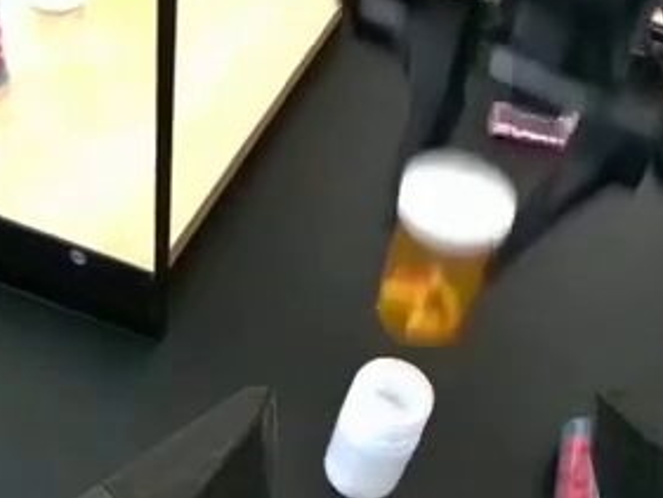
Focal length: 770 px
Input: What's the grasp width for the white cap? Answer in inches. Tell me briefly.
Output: Something like 1.8 inches.
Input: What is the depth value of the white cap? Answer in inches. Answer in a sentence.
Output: It's about 11.5 inches away.
